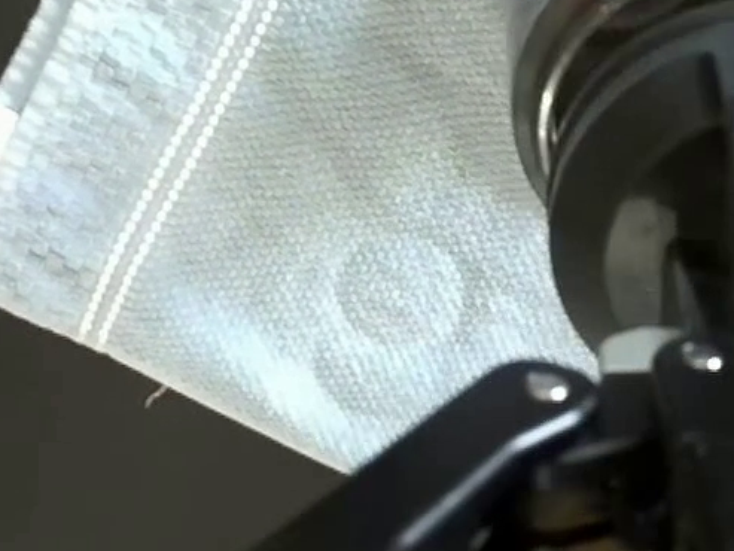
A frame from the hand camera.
- Tell me how far into the scene the spot at pixel 76,493 sits, measured from the camera. (Unit: inches)
- The depth is 22.0 inches.
- Tell me how far into the scene the lid @ 600,231 sits, measured from the camera. (Unit: inches)
- The depth is 7.2 inches.
- Tell me how far into the scene the spot at pixel 569,526 sits, measured from the camera. (Unit: inches)
- The depth is 4.7 inches.
- Tell me how far into the scene the spot at pixel 591,526 sits, measured from the camera. (Unit: inches)
- The depth is 4.7 inches.
